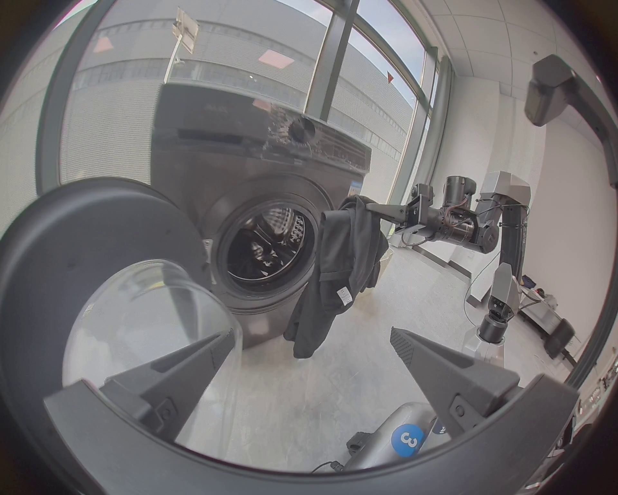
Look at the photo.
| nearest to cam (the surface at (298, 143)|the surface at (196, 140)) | the surface at (196, 140) |
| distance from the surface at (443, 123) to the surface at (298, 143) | 253.7 cm |
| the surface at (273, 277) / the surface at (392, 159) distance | 191.0 cm |
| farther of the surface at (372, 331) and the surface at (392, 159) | the surface at (392, 159) |
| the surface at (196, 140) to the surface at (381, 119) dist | 173.1 cm |
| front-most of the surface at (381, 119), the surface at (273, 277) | the surface at (273, 277) |
